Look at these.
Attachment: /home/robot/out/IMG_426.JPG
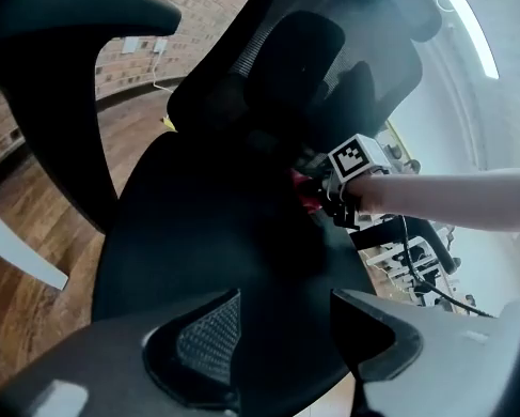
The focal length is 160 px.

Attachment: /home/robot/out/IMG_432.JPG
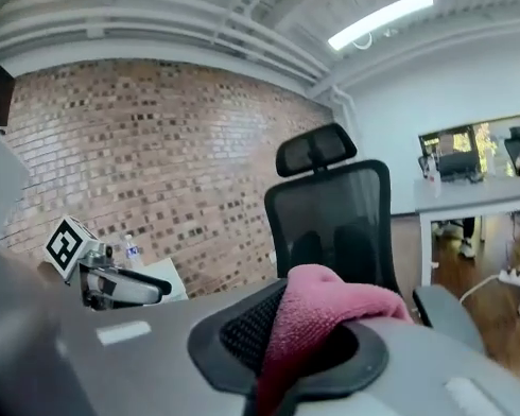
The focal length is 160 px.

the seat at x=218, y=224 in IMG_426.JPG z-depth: 0.216 meters
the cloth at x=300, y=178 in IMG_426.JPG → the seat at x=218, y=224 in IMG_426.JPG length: 0.236 meters
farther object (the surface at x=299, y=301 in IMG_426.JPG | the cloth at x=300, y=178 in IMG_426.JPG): the cloth at x=300, y=178 in IMG_426.JPG
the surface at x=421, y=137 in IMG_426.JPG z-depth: 1.973 meters
